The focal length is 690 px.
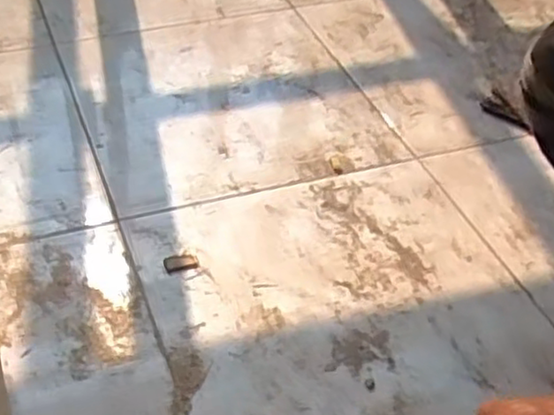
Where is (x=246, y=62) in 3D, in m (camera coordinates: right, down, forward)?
(-0.051, -0.216, 1.060)

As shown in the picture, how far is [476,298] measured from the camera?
2.529 ft

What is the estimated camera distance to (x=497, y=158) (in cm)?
95.2

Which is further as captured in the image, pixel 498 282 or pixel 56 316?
pixel 498 282

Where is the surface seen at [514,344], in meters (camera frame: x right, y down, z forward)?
(0.239, 0.143, 0.734)

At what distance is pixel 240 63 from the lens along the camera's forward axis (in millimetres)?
1055

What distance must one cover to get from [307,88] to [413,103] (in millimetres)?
150

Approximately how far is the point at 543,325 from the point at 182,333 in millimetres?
380

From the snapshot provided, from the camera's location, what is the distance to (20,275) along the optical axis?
71.1 cm

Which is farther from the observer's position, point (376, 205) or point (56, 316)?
point (376, 205)

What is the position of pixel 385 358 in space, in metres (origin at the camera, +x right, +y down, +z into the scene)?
(0.106, 0.153, 0.698)

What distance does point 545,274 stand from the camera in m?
0.811

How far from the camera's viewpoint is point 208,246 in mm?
772

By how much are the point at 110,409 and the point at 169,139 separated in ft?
1.323

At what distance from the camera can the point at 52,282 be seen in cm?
71.0

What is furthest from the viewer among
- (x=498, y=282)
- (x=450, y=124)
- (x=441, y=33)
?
(x=441, y=33)

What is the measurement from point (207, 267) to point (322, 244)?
0.454 feet

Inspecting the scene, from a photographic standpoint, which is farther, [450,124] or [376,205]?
[450,124]

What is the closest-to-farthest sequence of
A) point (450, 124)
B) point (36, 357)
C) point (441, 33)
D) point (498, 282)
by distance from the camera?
point (36, 357) < point (498, 282) < point (450, 124) < point (441, 33)

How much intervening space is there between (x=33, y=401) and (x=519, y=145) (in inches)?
27.88

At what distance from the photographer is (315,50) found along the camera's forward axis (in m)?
1.095

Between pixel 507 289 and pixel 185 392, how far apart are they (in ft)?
1.240

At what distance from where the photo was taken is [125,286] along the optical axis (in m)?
0.715
